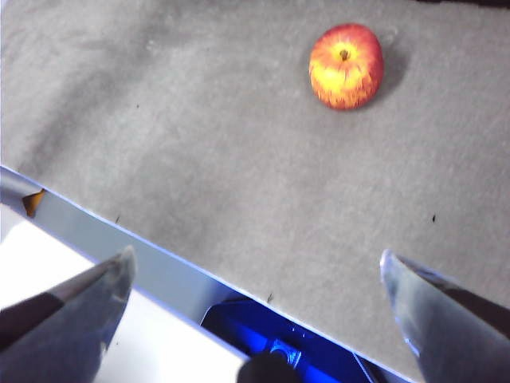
Relative to my gripper, is the streaked apple on the left or the right? right
How far away along the pointing direction is the streaked apple from the gripper fingertips (millimeters)? Number only. 222
